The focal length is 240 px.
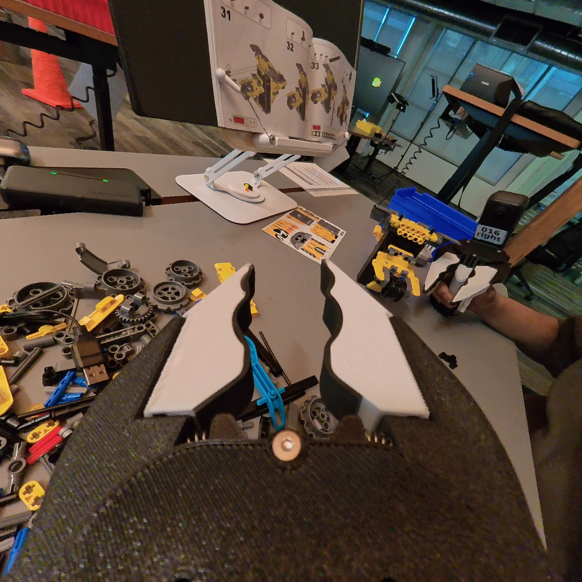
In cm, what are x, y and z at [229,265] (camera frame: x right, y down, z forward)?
(-8.1, -3.3, 32.2)

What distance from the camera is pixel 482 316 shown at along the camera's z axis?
482mm

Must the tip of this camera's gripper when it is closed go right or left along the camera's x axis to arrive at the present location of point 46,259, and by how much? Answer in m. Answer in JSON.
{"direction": "left", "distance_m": 0.239}

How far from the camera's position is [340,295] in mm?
106

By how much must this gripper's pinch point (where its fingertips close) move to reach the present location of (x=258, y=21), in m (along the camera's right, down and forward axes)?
(-0.036, -0.283, 0.117)

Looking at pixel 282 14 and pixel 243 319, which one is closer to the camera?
pixel 243 319

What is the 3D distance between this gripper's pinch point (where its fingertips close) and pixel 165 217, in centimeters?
29.0

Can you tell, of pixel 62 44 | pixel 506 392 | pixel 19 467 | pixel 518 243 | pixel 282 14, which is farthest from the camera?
pixel 518 243

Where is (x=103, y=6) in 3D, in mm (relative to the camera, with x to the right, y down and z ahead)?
(-799, -1214, 1041)

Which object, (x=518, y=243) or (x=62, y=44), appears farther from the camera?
(x=518, y=243)

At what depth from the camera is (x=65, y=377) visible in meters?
0.169

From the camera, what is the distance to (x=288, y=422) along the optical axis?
0.198 m

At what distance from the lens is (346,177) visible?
161.31 inches

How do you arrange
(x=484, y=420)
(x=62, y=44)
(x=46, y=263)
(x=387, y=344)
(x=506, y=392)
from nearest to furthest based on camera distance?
(x=484, y=420)
(x=387, y=344)
(x=46, y=263)
(x=506, y=392)
(x=62, y=44)

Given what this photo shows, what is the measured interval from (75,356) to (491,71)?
2.095 metres

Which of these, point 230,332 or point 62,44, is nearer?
point 230,332

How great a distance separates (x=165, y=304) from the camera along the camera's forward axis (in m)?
0.237

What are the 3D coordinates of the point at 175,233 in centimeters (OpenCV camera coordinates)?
(-16.0, -8.0, 33.8)

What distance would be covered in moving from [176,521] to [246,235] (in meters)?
0.384

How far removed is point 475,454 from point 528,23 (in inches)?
276.36

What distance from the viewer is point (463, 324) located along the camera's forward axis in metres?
0.456

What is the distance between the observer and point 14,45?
2.502m

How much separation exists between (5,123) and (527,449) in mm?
2922

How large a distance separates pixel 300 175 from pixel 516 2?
5604 millimetres

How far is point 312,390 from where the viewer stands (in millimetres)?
243

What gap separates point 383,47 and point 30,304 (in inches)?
272.16

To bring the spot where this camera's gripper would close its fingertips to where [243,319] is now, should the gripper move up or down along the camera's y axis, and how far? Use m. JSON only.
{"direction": "down", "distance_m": 0.026}
